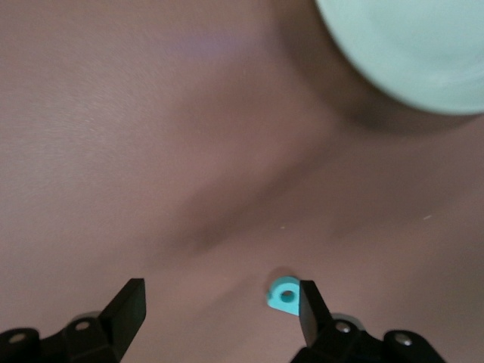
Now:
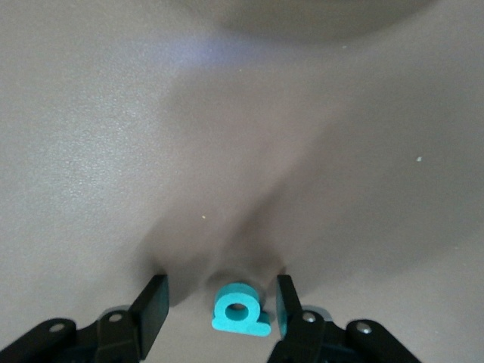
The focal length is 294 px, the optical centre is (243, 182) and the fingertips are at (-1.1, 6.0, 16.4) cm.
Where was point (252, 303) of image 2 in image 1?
[299, 291]
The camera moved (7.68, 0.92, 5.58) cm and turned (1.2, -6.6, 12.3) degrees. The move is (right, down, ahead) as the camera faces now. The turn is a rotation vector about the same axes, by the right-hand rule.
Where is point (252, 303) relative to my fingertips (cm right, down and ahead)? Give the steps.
Match in image 1: (299, 291)
Lens distortion: small
Corrected for the turn = (299, 291) rotated by (-1.2, 6.6, -12.3) degrees = (359, 283)
Disparity in x = 359 − 252 = 107 px
Pixels from centre = 359 − 243 = 116 px
Depth = (focal length × move right − pixels from centre × move ahead) / disparity = (294 × 7.68 − 116 × 5.58) / 107 = (2257.92 − 647.28) / 107 = 1610.64 / 107 = 15.1 cm
Right of the camera = (x − centre x) × depth / focal length = (252 − 243) × 15.1 / 294 = 0.5 cm
Down from the camera = (y − centre y) × depth / focal length = (303 − 182) × 15.1 / 294 = 6.2 cm
From the fingertips = (right, down, depth) − fingertips = (0.5, 6.2, 15.1) − (-1.1, 6.0, 16.4) = (1.6, 0.2, -1.3) cm
Between the fingers? yes
